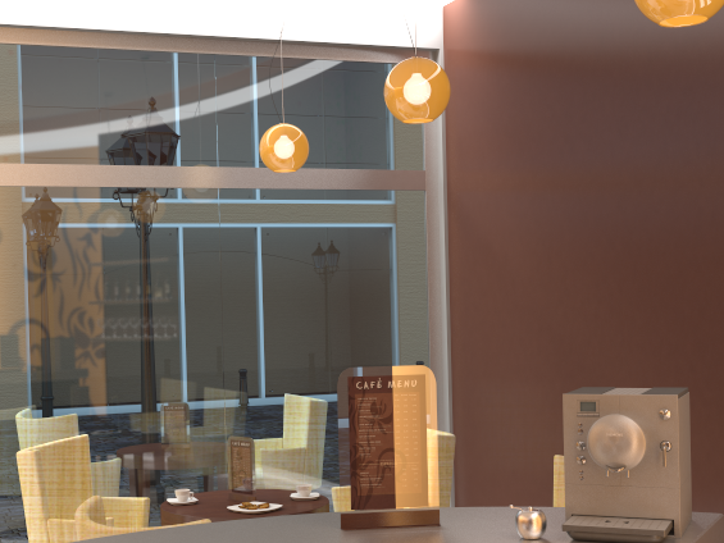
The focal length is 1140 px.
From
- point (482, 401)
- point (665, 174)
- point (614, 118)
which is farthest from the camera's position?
point (482, 401)

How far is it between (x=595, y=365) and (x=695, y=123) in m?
1.56

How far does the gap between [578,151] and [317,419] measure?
2.59 meters

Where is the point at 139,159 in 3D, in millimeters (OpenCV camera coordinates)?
(-1465, -737, 7430)

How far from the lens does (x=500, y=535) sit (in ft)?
9.10

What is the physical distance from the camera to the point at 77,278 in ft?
23.7

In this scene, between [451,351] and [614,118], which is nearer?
[614,118]

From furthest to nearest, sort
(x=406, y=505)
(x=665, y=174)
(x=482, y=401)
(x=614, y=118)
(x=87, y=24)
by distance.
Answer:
(x=482, y=401)
(x=87, y=24)
(x=614, y=118)
(x=665, y=174)
(x=406, y=505)

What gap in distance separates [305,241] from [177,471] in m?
1.80

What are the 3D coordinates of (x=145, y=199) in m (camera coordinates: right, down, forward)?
(-1.43, -0.48, 7.44)

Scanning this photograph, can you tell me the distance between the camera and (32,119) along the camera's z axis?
717cm

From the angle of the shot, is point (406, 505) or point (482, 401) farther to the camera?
point (482, 401)

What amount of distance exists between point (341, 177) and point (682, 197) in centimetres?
285

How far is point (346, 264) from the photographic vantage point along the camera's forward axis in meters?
7.98

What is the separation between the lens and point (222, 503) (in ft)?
18.9

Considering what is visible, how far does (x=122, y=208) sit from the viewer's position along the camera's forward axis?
737 centimetres

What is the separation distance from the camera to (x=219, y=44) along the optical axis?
25.2ft

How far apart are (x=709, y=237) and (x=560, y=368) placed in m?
1.62

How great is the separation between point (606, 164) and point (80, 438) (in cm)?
326

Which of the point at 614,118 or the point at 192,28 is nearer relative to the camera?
the point at 614,118

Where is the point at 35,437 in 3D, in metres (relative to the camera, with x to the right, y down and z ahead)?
(-2.08, 1.06, 7.09)

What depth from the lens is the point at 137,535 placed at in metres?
2.83

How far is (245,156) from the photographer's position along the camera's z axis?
7722mm
